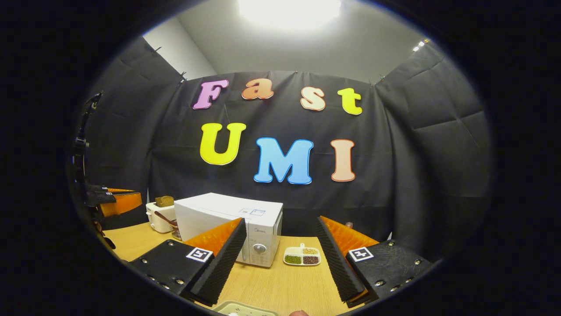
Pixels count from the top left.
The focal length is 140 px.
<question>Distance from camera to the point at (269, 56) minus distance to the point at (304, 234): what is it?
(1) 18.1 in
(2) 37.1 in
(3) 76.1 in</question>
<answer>2</answer>
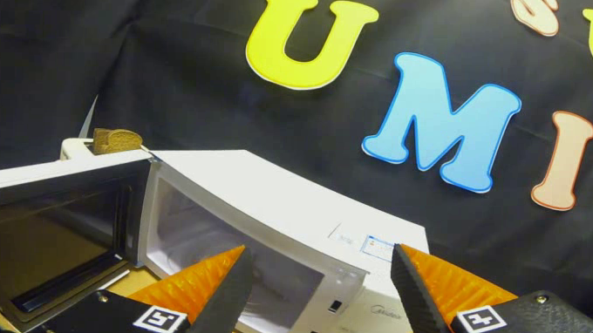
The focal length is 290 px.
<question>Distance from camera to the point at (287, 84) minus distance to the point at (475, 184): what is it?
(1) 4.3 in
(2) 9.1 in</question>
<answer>1</answer>
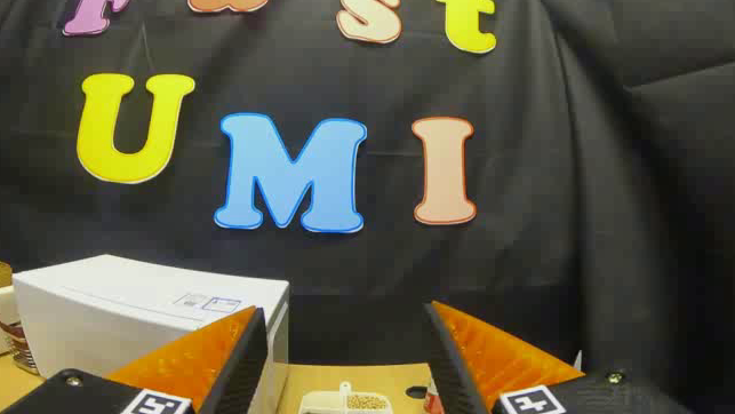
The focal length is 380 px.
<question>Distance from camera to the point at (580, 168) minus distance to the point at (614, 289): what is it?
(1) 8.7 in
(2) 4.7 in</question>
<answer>2</answer>
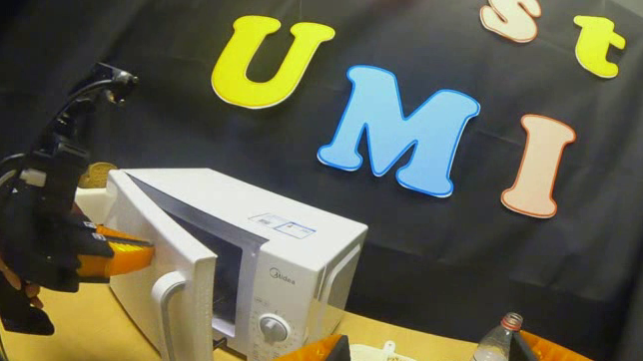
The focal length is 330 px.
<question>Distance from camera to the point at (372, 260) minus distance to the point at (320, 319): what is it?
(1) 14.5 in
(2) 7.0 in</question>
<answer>1</answer>
